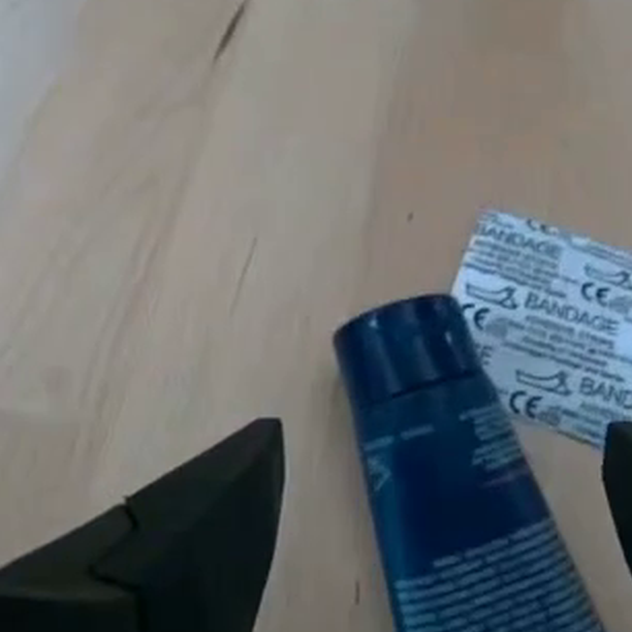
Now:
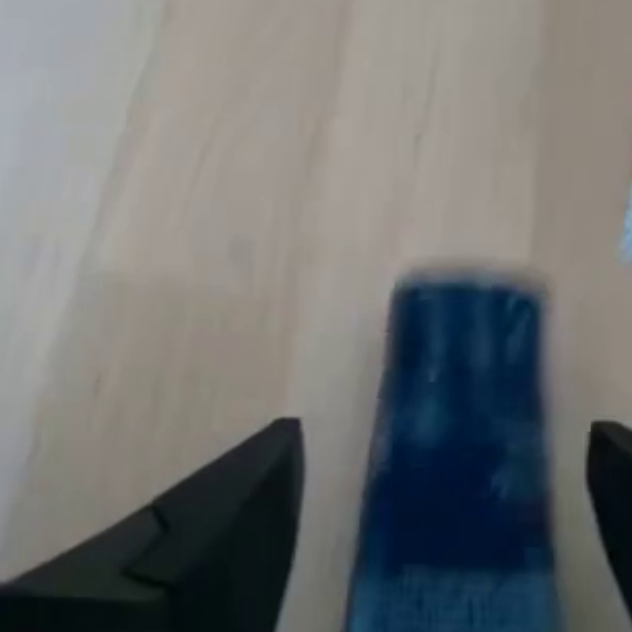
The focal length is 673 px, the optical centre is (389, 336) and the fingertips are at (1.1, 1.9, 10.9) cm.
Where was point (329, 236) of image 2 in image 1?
[145, 364]
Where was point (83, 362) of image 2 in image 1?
out of view
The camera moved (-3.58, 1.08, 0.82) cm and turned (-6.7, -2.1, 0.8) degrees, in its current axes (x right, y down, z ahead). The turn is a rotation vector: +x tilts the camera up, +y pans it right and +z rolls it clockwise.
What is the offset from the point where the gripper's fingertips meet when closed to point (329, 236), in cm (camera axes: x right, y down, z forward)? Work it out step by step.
Match in image 1: (145, 364)
Lens distortion: small
Corrected for the turn = (145, 364) rotated by (6.7, 2.1, -0.8) degrees = (172, 289)
Parallax in x = 172 − 329 = -157 px
Pixels from centre = 172 − 389 = -217 px
Depth = (focal length × move right − pixels from centre × move ahead) ÷ parallax = (673 × (-3.58) − (-217) × 0.82) ÷ (-157) = (-2409.34 − (-177.94)) ÷ (-157) = -2231.4 ÷ (-157) = 14.2 cm
Right of the camera = (x − centre x) × depth ÷ focal length = (329 − 389) × 14.2 ÷ 673 = -1.3 cm
Down from the camera = (y − centre y) × depth ÷ focal length = (236 − 336) × 14.2 ÷ 673 = -2.1 cm
Offset = (right, down, depth) − fingertips = (-1.3, -2.1, 14.2) − (1.1, 1.9, 10.9) = (-2.4, -4.0, 3.3) cm
Is that point where the fingertips would close? no
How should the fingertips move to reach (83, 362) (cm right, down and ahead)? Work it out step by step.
Match in image 1: out of view, so can't triangulate
Depth ≈ 13.1 cm
Right of the camera = (x − centre x) × depth ÷ focal length = (83 − 389) × 13.1 ÷ 673 = -6.0 cm
Down from the camera = (y − centre y) × depth ÷ focal length = (362 − 336) × 13.1 ÷ 673 = 0.5 cm
Offset = (right, down, depth) − fingertips = (-6.0, 0.5, 13.1) − (1.1, 1.9, 10.9) = (-7.1, -1.4, 2.2) cm
Is that point where the fingertips would close? no
